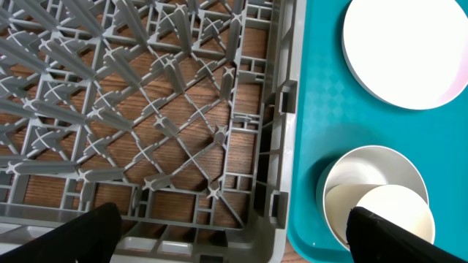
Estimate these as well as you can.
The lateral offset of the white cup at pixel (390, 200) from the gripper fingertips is 13.9 centimetres right.
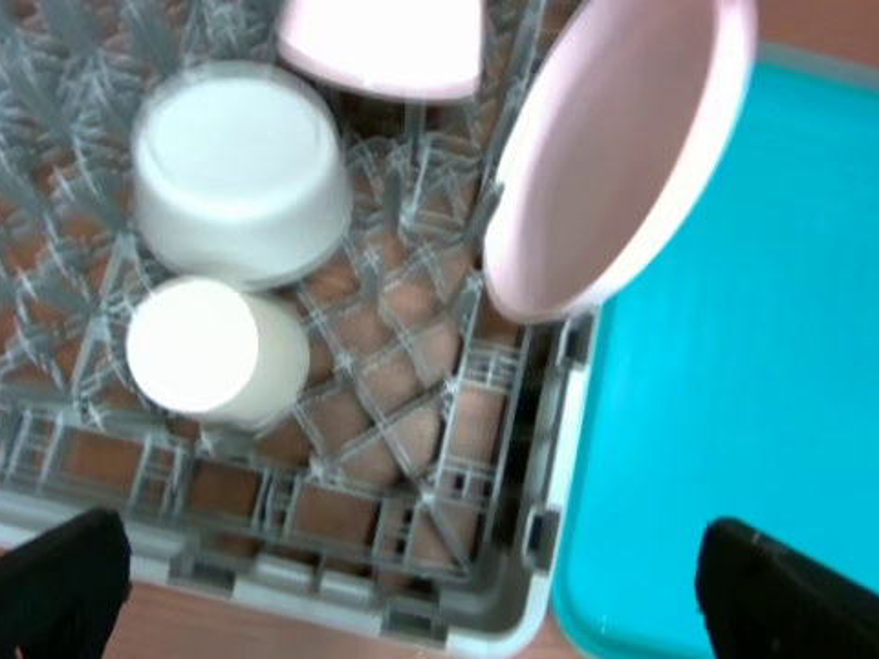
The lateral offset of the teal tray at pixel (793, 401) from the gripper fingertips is 25.0 centimetres right.
